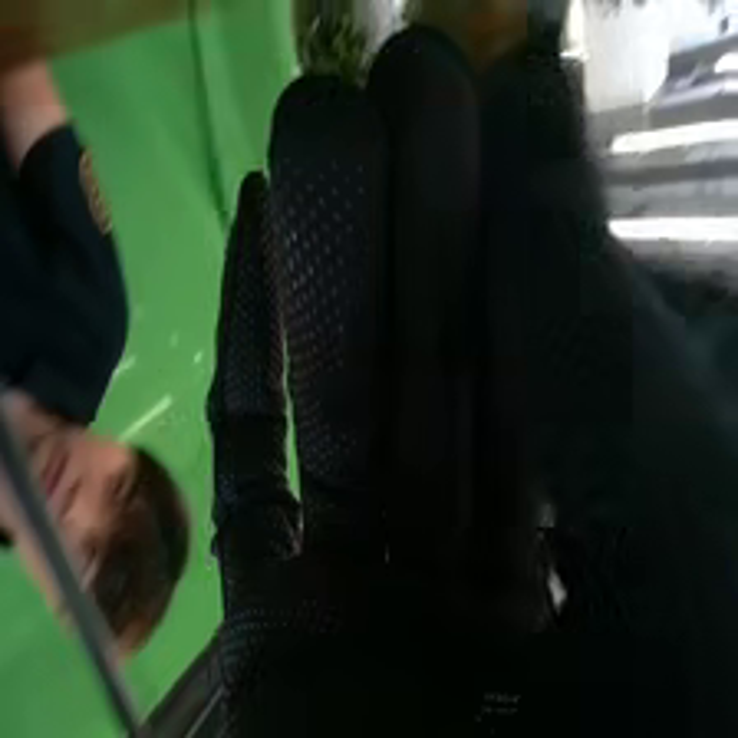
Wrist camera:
Question: Give me the direct distance from the spot at [242, 74] to the spot at [159, 393]. I need it in m. Number only.
Answer: 0.66

Question: checking depth order, the spot at [159, 393] or the spot at [41, 107] nearer the camera?
Answer: spot at [41, 107]

Question: If I'm looking through this camera, how far away is the spot at [232, 113], in m? Number only.
Answer: 1.25

